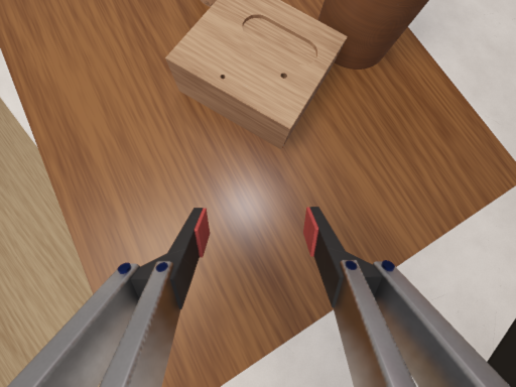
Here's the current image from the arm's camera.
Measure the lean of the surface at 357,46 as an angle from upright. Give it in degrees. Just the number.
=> 1
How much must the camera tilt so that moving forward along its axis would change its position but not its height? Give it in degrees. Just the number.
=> 77
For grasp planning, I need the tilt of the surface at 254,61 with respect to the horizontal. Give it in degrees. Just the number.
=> 0
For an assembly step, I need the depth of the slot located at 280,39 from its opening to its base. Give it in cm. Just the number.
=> 0.3
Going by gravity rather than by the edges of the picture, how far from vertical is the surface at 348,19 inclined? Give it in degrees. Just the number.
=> 1
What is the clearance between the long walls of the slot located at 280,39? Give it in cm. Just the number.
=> 3.0
